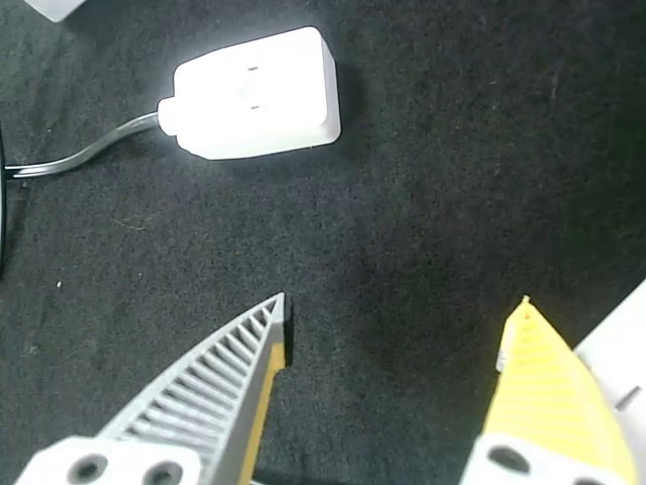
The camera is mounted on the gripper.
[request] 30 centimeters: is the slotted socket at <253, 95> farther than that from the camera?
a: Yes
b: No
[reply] b
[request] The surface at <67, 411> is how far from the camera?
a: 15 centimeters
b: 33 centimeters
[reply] a
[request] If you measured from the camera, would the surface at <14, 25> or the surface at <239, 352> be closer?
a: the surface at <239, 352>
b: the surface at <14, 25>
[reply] a
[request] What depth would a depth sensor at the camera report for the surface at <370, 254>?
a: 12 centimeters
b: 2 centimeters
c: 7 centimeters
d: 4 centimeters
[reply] a
